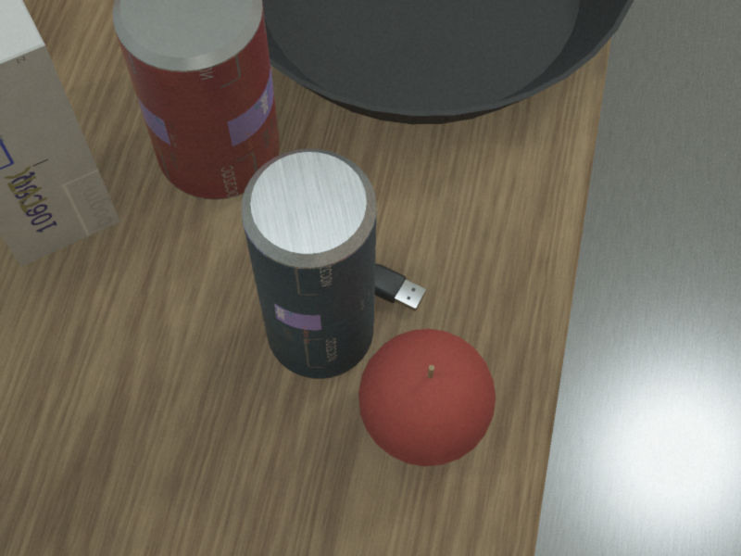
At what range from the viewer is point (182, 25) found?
1.573 feet

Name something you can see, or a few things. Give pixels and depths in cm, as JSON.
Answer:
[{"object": "can", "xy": [202, 89], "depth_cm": 48.8}]

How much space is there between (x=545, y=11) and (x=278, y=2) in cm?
15.2

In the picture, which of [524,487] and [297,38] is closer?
[524,487]

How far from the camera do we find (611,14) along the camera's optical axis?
0.589 metres

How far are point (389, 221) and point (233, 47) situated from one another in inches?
5.53

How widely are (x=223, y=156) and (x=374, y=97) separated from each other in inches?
4.16

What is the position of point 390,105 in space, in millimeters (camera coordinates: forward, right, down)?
(603, 11, -94)

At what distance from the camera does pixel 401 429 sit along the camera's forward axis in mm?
481

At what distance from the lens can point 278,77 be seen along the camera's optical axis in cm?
61.5

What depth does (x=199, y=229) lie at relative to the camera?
575mm

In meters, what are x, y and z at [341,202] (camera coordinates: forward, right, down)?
(0.430, -0.011, -0.029)

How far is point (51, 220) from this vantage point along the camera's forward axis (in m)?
0.543

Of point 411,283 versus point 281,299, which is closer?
point 281,299

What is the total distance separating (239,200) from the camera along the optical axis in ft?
1.911

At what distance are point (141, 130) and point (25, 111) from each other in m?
0.136

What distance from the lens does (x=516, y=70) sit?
613mm
